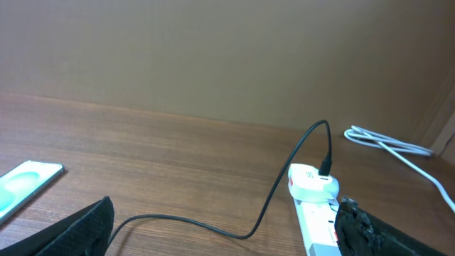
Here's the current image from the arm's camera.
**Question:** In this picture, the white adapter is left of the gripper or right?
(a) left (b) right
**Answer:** b

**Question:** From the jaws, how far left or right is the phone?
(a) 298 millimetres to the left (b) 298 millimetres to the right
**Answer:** a

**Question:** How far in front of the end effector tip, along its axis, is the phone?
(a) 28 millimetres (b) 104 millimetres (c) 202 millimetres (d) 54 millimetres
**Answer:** c

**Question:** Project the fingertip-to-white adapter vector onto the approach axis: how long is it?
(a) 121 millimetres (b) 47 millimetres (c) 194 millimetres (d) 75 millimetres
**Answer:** c

